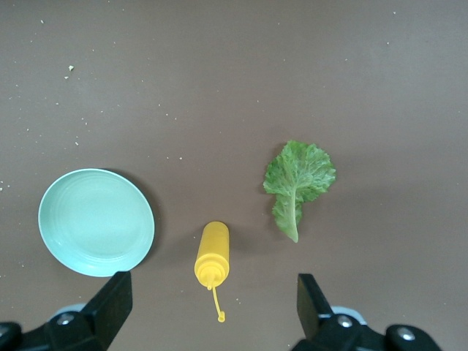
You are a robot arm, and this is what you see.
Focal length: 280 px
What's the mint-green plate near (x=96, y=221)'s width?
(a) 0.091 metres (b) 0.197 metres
b

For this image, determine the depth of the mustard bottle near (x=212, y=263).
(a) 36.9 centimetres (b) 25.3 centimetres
a

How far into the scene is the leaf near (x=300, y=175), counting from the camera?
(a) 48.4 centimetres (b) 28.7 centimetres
a

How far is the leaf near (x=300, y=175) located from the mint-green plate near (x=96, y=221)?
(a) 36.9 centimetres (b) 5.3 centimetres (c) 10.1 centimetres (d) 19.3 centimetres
a

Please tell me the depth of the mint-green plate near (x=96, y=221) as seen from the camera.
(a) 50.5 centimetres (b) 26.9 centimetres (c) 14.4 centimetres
a

